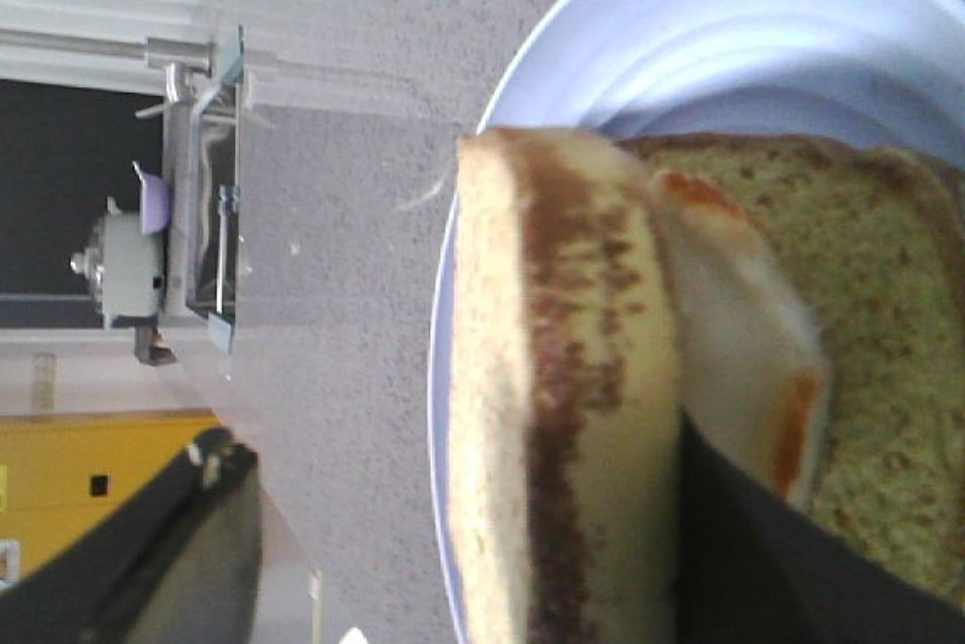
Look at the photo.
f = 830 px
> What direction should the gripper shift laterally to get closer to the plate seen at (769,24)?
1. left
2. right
2. right
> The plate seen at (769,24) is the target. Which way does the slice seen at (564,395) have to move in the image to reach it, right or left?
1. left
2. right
2. right
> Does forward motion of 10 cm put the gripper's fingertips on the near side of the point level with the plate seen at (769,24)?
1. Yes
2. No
2. No
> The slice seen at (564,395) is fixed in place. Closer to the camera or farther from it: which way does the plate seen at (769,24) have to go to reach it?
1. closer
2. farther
1. closer
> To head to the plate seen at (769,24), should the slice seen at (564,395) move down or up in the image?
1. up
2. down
1. up
